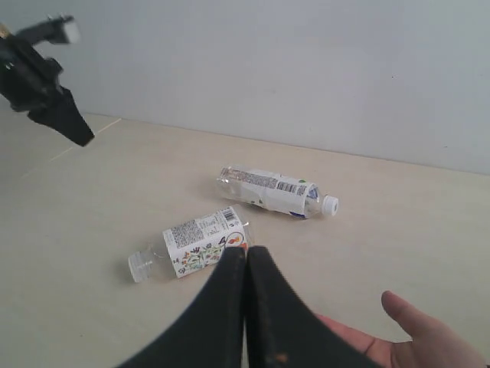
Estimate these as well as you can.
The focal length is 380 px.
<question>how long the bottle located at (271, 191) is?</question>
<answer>21.4 cm</answer>
